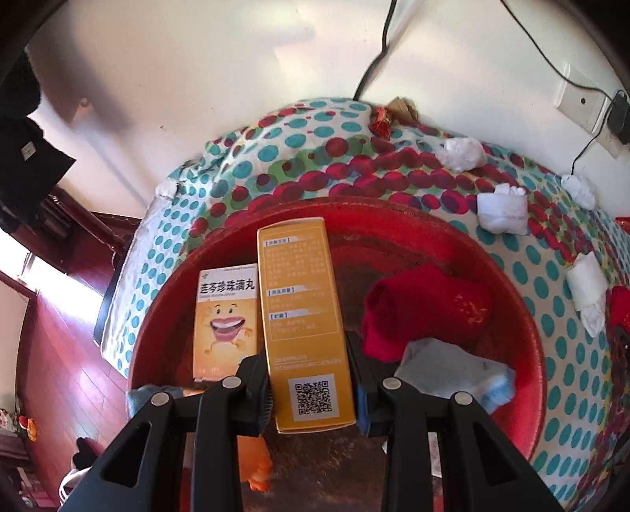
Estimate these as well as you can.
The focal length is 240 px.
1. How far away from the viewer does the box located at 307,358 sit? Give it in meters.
Approximately 0.087 meters.
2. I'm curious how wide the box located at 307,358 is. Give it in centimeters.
Something like 3.0 centimeters.
